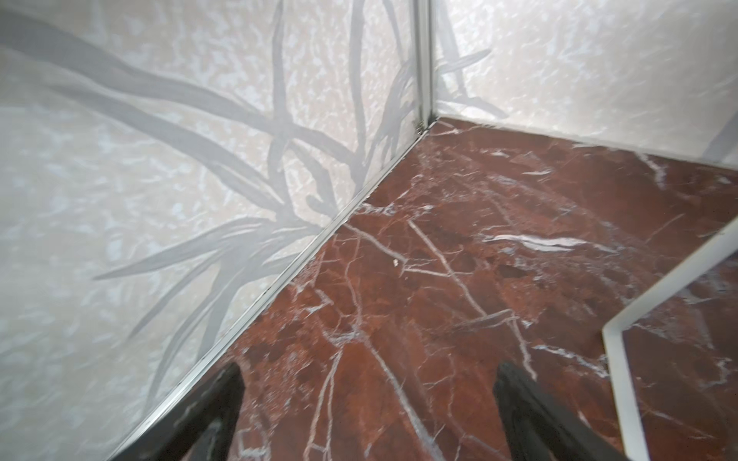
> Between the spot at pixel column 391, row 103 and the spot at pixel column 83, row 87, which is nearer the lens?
the spot at pixel column 83, row 87
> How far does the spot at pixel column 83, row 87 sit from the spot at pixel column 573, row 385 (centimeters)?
about 42.4 cm
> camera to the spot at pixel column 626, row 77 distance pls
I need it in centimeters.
about 32.6 cm
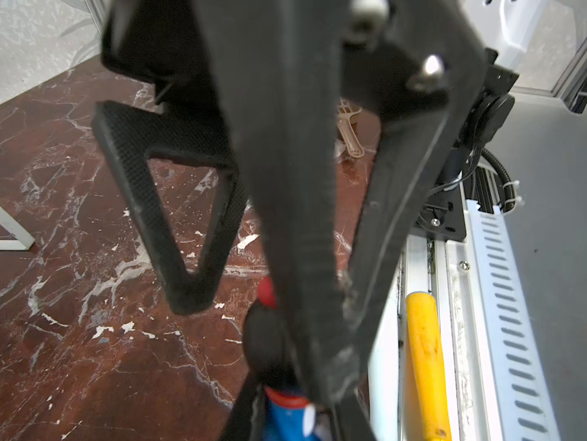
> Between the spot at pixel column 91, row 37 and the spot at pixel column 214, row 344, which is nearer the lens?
the spot at pixel column 214, row 344
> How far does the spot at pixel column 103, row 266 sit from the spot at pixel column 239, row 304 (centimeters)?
about 15.5 cm
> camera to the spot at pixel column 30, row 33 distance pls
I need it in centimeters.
about 56.8 cm
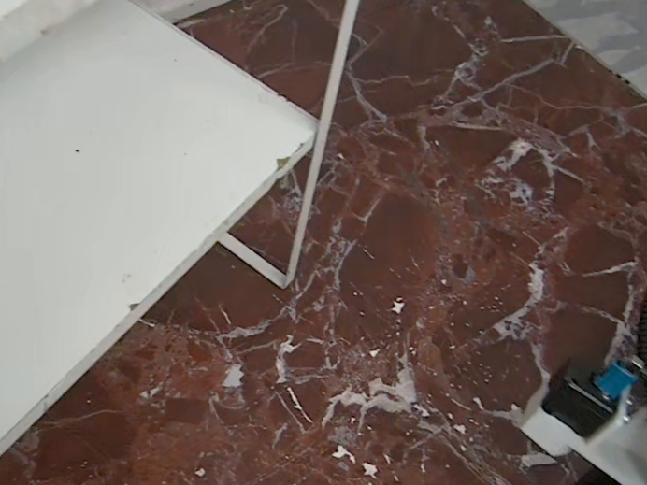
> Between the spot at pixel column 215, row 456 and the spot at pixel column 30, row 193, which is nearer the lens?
the spot at pixel column 30, row 193
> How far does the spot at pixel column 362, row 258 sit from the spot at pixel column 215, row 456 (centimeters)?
about 21.9 cm
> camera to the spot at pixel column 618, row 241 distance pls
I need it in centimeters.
about 64.6 cm
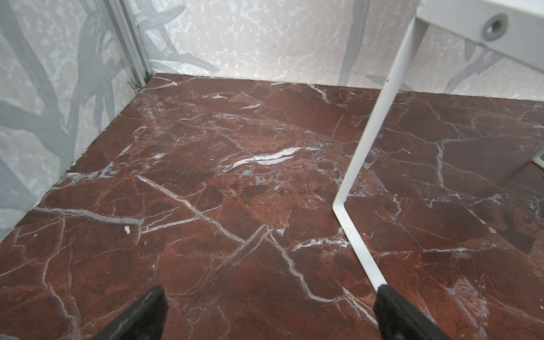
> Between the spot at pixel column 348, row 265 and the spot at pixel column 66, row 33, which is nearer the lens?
the spot at pixel column 348, row 265
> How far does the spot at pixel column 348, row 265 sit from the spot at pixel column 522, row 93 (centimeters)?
about 52.4 cm
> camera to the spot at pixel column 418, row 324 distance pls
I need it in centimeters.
about 6.8 cm
